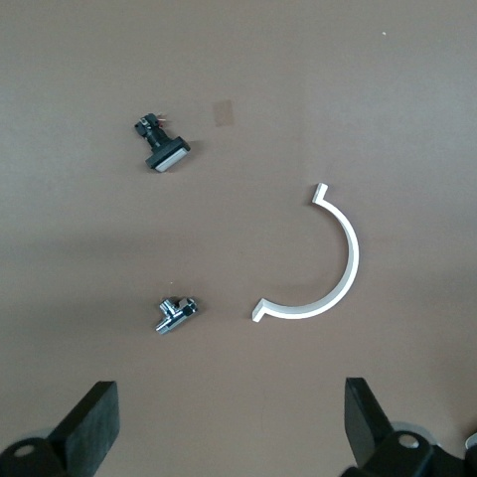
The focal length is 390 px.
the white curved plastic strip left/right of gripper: Right
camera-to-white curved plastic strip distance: 0.49m
